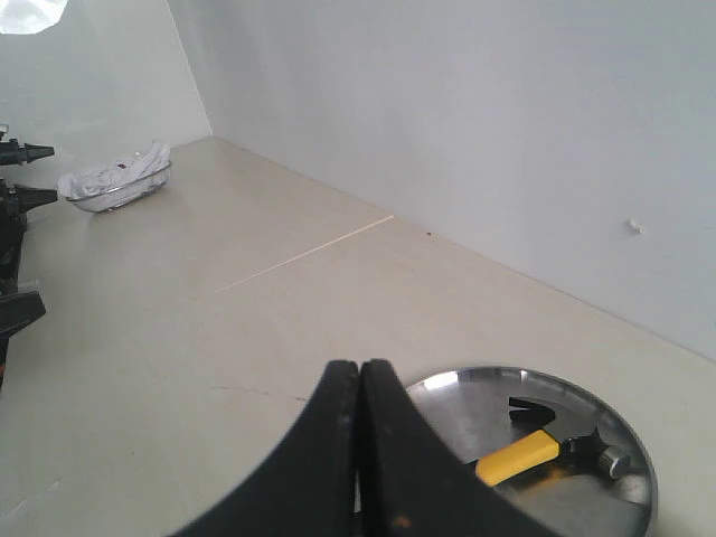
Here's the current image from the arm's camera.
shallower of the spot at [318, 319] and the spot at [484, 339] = the spot at [484, 339]
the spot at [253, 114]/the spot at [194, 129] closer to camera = the spot at [253, 114]
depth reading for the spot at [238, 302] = 85.3cm
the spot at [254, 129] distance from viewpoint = 150.8cm
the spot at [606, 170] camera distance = 57.9cm
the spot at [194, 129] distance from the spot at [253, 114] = 48.9cm
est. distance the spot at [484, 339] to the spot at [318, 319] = 23.4cm
